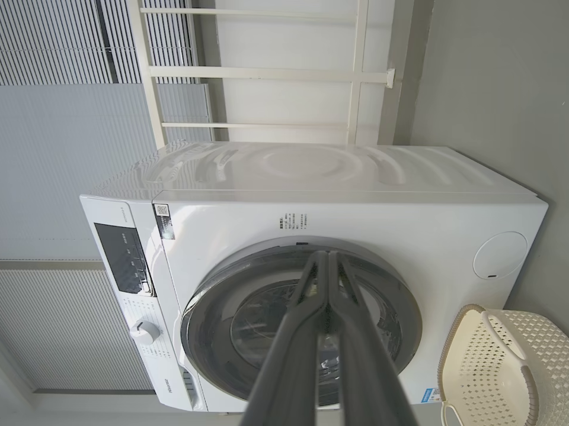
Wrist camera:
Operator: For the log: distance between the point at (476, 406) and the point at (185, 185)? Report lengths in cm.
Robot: 72 cm
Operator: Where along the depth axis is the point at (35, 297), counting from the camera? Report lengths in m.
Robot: 1.74 m
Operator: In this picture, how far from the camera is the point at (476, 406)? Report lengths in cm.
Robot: 54 cm
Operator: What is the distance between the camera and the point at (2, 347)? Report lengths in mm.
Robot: 1942 mm
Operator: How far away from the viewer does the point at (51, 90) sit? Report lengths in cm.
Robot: 125 cm
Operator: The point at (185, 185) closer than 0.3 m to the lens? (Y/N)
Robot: N
